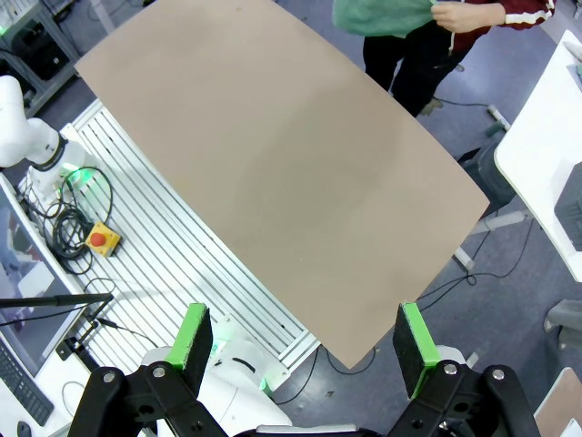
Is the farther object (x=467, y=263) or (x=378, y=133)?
(x=467, y=263)

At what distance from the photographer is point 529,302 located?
1699mm

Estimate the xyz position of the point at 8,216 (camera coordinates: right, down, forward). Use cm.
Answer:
(-92.9, -2.9, 79.2)

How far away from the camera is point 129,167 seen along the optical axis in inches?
35.68

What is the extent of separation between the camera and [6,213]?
2.601ft

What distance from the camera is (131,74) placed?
2.643ft

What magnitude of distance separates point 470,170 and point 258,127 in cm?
110.9

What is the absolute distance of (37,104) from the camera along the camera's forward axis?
1.52m

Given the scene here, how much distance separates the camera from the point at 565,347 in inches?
63.60

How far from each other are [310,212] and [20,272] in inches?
35.90

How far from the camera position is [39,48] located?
53.92 inches

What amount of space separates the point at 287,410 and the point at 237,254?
1.21m

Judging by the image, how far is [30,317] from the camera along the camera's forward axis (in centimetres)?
75.6

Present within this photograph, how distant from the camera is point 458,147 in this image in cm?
182.1

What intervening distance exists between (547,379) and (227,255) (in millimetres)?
2335

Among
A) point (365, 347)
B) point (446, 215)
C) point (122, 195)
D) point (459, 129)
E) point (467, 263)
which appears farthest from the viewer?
point (459, 129)

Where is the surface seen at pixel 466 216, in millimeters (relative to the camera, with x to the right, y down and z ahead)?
(474, -24, 810)

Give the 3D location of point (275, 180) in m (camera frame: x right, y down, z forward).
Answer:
(-0.041, -0.106, 0.785)

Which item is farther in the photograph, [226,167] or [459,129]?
[459,129]

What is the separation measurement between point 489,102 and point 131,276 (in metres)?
2.33

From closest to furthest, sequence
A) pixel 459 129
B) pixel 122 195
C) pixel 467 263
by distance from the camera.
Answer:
1. pixel 122 195
2. pixel 467 263
3. pixel 459 129

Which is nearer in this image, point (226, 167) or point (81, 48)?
point (226, 167)

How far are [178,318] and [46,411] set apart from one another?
57.9 centimetres
